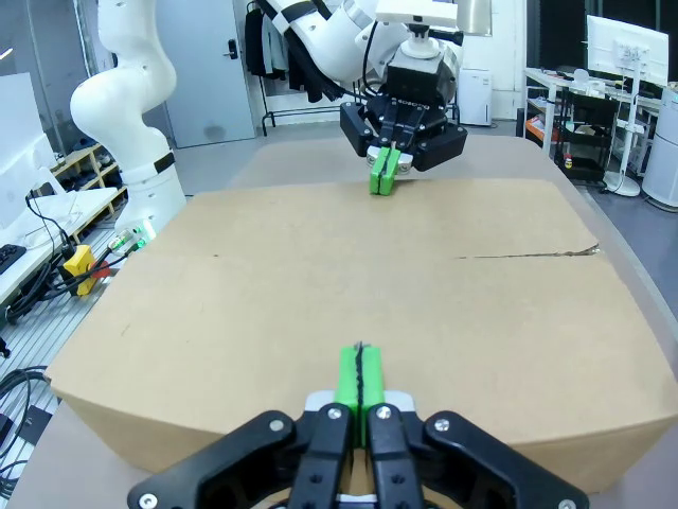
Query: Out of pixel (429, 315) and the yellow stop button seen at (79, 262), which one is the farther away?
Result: yellow stop button seen at (79, 262)
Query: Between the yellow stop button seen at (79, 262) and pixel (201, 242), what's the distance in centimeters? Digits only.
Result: 54.7
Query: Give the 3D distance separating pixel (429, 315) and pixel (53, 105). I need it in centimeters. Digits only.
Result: 359.3
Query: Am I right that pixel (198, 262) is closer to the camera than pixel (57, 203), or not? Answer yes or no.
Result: yes
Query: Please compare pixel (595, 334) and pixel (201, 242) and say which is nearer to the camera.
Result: pixel (595, 334)
